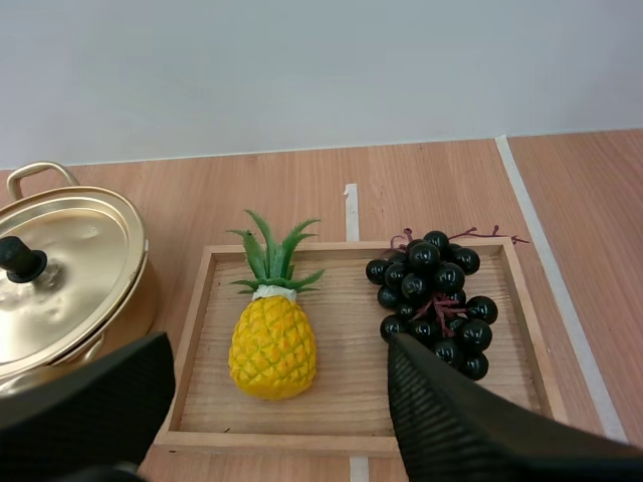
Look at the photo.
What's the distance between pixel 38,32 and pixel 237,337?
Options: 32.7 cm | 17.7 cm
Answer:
32.7 cm
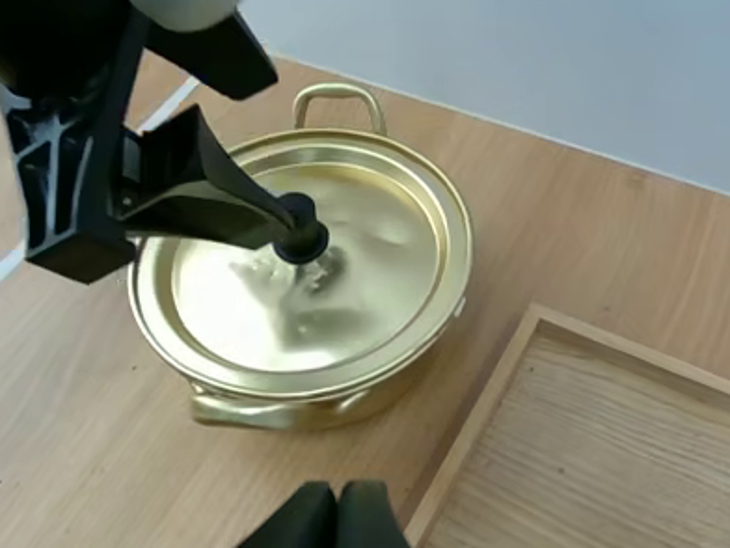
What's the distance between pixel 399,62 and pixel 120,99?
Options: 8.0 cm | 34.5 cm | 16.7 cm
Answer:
34.5 cm
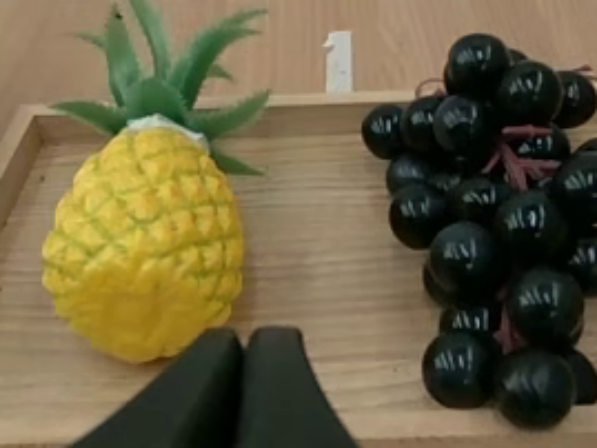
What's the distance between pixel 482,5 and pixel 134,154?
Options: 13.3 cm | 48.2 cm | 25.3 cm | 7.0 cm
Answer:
25.3 cm
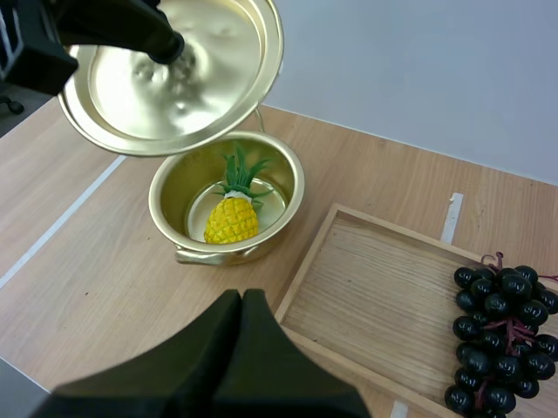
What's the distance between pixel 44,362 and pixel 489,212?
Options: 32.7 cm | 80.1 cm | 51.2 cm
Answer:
51.2 cm
